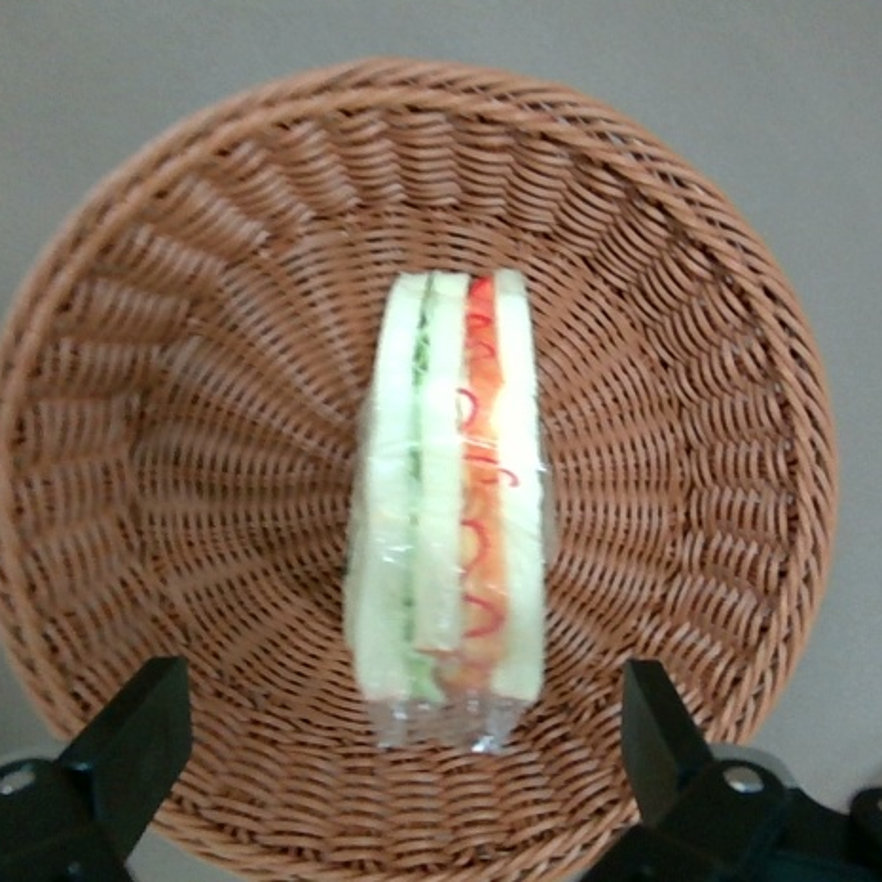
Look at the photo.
> Give the pixel coordinates of a sandwich.
(452, 494)
